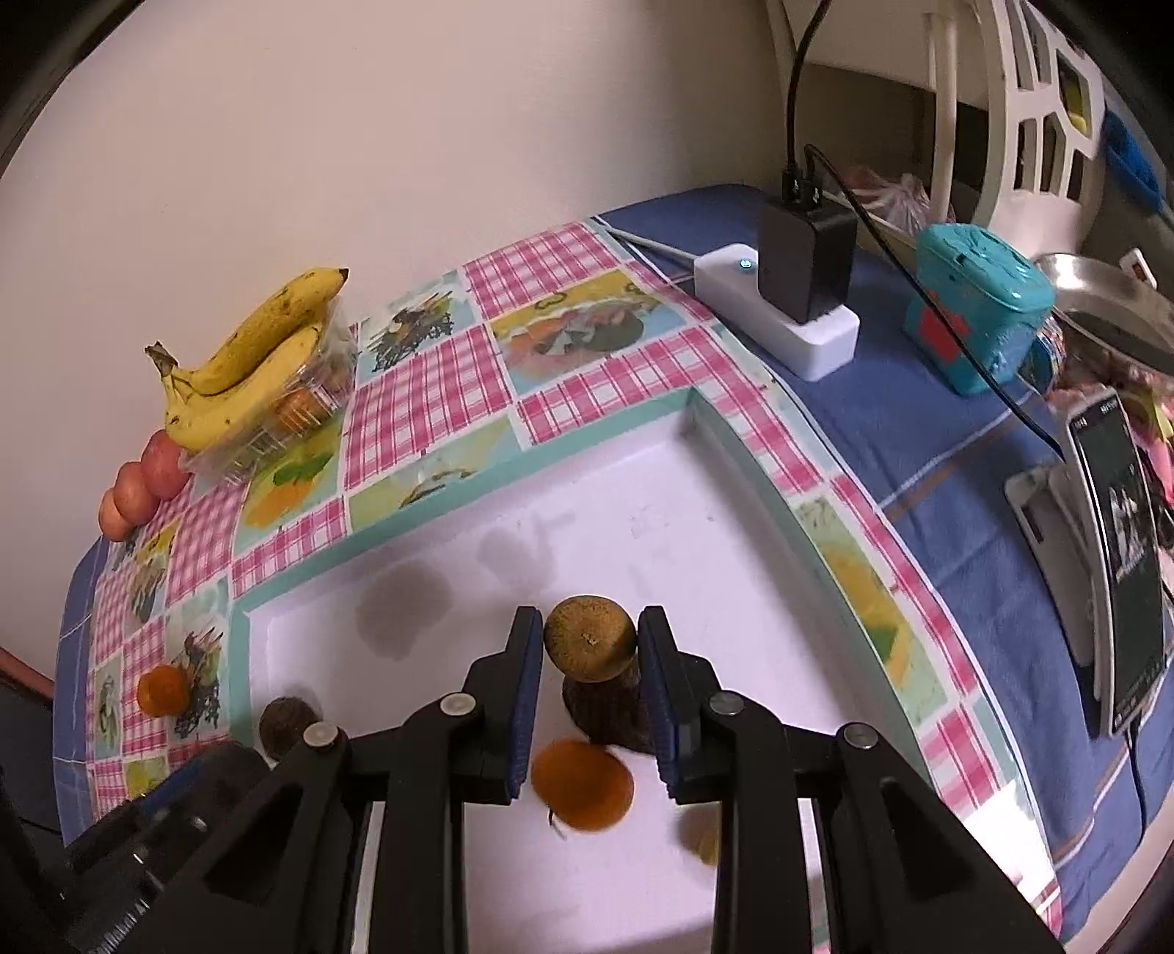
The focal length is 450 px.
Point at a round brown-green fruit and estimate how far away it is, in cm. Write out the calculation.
Position in the image: (588, 634)
Opposite edges: (589, 595), (589, 682)
Apparent size = 682 - 595 = 87 px
Physical size ≈ 2.4 cm
Distance = focal length × physical size / apparent size = 450 × 2.4 / 87 = 12.4 cm
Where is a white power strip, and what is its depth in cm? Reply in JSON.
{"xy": [821, 346], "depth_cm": 20.9}
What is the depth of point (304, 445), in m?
0.31
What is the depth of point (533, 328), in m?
0.30
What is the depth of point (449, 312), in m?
0.35
